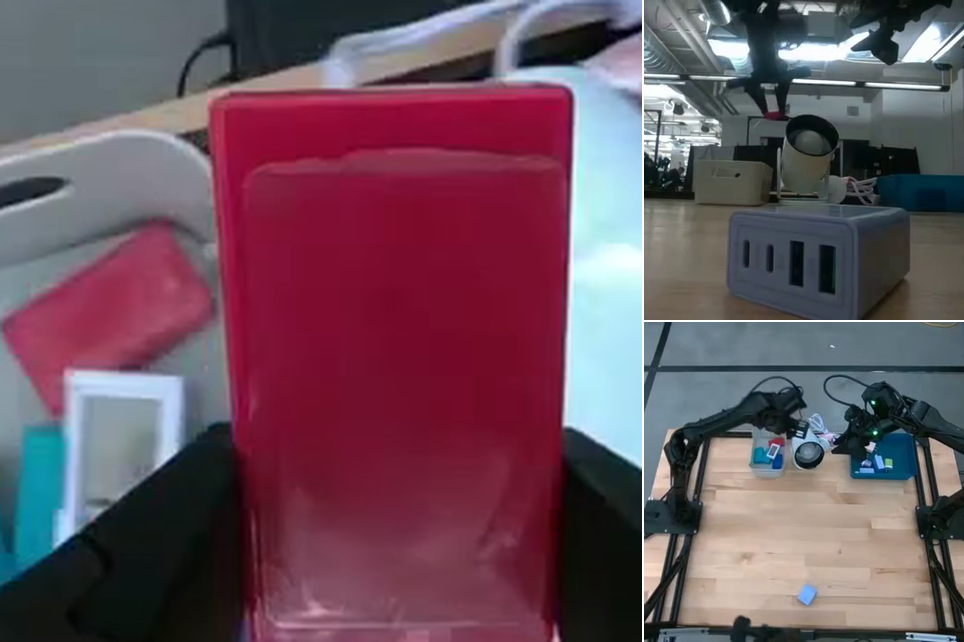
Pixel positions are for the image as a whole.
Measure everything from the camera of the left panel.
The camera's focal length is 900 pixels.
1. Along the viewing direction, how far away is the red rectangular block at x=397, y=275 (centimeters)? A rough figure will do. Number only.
9
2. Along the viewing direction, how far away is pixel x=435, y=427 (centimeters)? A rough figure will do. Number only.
9
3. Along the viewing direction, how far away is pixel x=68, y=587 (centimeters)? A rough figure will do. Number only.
7
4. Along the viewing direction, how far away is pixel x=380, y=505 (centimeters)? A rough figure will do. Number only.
9
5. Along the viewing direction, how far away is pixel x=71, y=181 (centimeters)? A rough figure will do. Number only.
25
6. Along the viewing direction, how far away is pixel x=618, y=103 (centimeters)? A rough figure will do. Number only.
20
